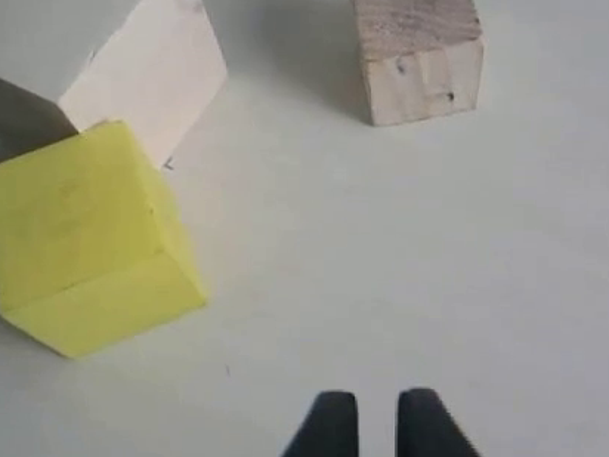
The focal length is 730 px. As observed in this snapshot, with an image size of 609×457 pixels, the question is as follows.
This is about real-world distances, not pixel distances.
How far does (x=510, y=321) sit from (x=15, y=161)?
201mm

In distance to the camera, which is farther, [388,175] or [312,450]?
[388,175]

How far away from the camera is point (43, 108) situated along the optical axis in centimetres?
28.1

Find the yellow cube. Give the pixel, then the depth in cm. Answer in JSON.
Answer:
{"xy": [83, 234], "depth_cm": 26.5}

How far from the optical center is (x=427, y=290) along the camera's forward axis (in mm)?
303

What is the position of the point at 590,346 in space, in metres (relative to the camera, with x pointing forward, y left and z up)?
(0.283, -0.114, -0.047)

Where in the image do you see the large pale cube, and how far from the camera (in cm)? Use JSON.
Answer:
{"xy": [76, 27], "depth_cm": 28.0}

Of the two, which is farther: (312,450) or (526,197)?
(526,197)

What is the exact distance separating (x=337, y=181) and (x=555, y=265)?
10.3 centimetres

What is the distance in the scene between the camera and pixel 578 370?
280 millimetres

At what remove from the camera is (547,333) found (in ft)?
0.94

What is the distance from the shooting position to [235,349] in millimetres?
305

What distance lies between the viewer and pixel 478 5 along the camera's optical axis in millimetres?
366

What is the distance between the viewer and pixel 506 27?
1.175ft

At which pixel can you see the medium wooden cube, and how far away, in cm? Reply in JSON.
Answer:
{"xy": [416, 34], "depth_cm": 29.8}

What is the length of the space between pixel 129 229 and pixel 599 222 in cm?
19.3

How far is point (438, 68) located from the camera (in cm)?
30.6

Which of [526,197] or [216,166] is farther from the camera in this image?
[216,166]

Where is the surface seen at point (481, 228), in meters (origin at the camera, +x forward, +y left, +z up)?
(0.312, -0.077, 0.000)

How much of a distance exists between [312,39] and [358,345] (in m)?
0.16
